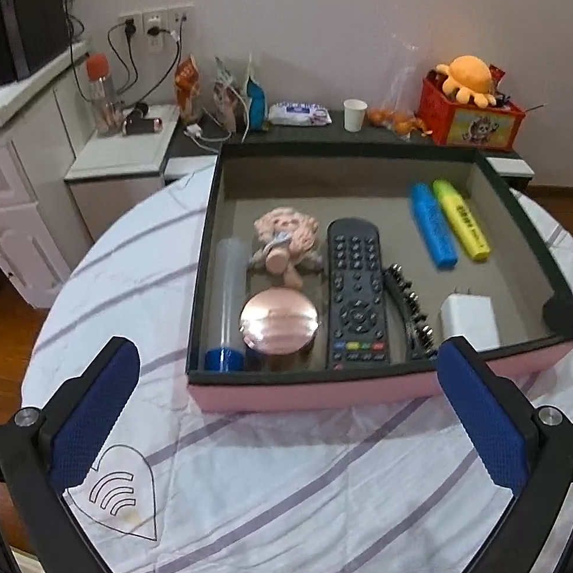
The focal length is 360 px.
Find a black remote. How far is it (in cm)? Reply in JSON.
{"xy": [357, 321], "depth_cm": 24.7}
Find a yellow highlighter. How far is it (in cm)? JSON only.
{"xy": [457, 213], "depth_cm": 33.1}
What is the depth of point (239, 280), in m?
0.269
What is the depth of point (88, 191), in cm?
91.3
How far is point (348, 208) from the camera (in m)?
0.356
